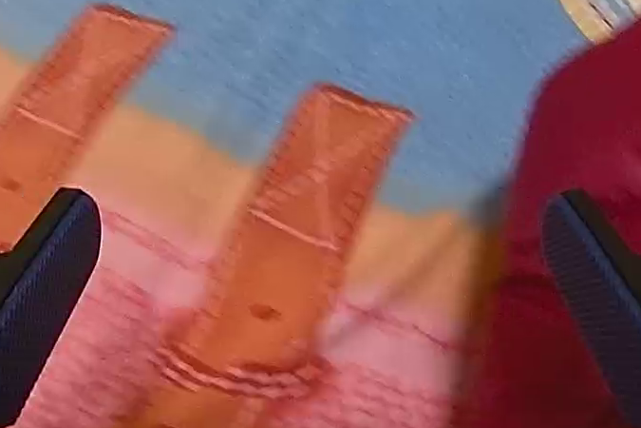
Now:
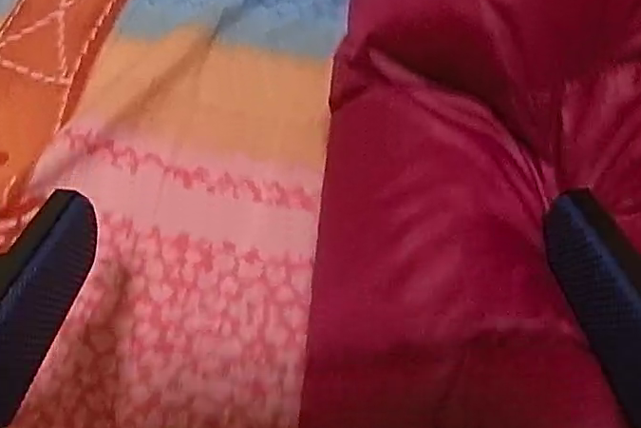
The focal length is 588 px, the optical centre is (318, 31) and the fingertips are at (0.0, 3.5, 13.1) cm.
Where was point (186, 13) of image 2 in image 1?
[442, 193]
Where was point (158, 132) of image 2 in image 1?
[426, 309]
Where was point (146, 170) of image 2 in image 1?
[414, 340]
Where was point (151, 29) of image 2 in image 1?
[411, 205]
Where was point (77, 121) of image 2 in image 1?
[351, 290]
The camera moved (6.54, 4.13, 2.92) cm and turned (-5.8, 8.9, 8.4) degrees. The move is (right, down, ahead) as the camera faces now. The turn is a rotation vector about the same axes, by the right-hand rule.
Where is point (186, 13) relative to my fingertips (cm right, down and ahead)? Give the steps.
Match in image 1: (442, 193)
Lens distortion: small
With the camera's turn undone = (442, 193) rotated by (5.8, -8.9, -8.4) degrees = (365, 115)
Parallax in x = 365 - 186 = 179 px
Pixels from centre = 365 - 318 = 47 px
Depth = (focal length * move right - pixels from centre * move ahead) / parallax = (588 * 6.54 - 47 * 2.92) / 179 = (3845.52 - 137.24) / 179 = 3708.28 / 179 = 20.7 cm
Right of the camera = (x - centre x) * depth / focal length = (186 - 318) * 20.7 / 588 = -4.6 cm
Down from the camera = (y - centre y) * depth / focal length = (13 - 31) * 20.7 / 588 = -0.6 cm
Offset = (right, down, depth) - fingertips = (-4.6, -0.6, 20.7) - (0.0, 3.5, 13.1) = (-4.6, -4.1, 7.6) cm
If I closed now, would that point be between the fingertips? no
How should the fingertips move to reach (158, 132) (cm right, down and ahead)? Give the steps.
Match in image 1: (426, 309)
Lens distortion: too large to triangulate
Depth by eye ≈ 16.7 cm
Right of the camera ≈ -4.7 cm
Down from the camera ≈ 3.0 cm
Offset = (right, down, depth) - fingertips = (-4.7, 3.0, 16.7) - (0.0, 3.5, 13.1) = (-4.7, -0.5, 3.6) cm
If I closed now, would that point be between the fingertips? no
